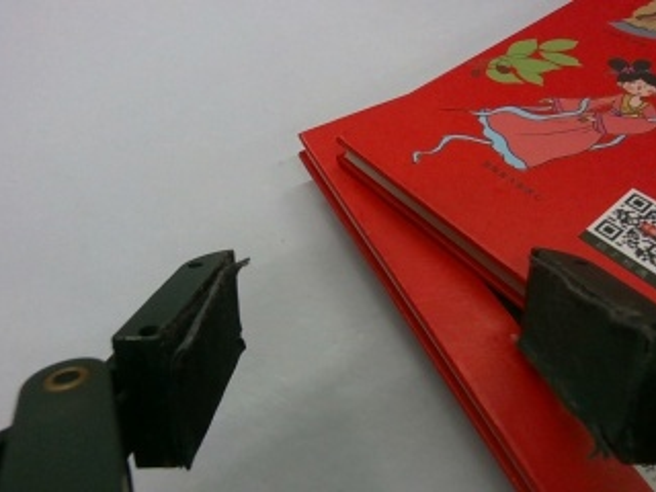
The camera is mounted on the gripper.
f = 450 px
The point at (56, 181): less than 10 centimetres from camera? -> No.
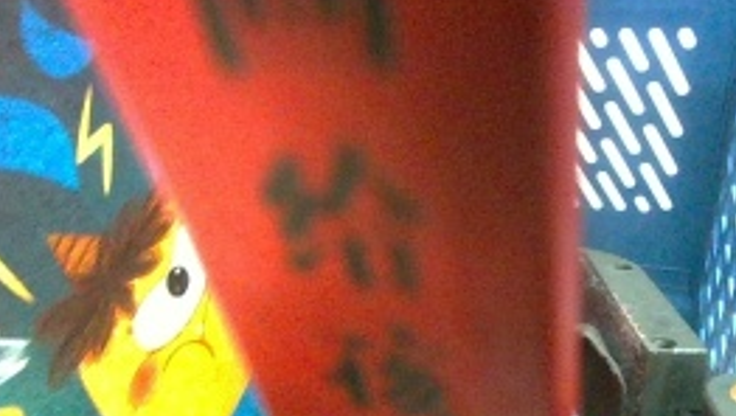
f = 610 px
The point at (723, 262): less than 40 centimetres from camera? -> Yes.
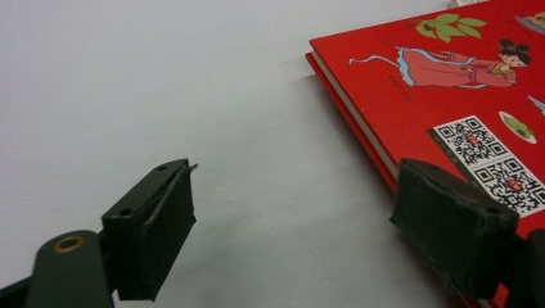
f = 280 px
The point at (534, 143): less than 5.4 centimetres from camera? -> No.
